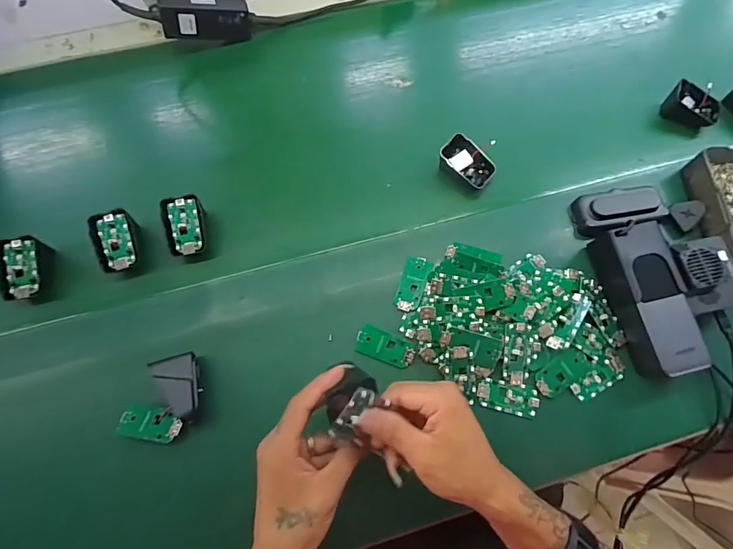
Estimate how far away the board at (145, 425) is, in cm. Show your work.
Endpoints: (120, 418), (181, 429)
Real span ≈ 6.2 cm
Apparent span = √((181 - 120)² + (429 - 418)²) = 62 px
Focal length ≈ 420 px
Distance = focal length · real span / apparent span = 420 · 6.2 / 62 = 42.0 cm
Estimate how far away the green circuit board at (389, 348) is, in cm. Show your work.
Endpoints: (356, 335), (414, 358)
Real span ≈ 6.7 cm
Apparent span = √((414 - 356)² + (358 - 335)²) = 62 px
Distance = focal length · real span / apparent span = 420 · 6.7 / 62 = 45.4 cm
